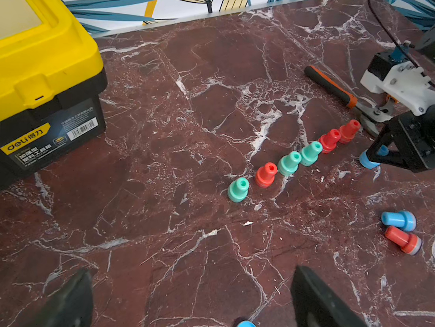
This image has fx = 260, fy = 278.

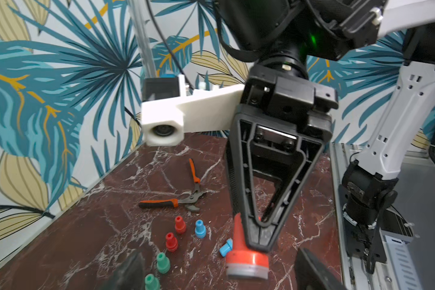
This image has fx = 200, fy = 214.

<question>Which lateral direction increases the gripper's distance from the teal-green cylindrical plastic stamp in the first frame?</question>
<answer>left</answer>
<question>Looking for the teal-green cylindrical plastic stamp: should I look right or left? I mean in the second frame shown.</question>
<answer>left</answer>
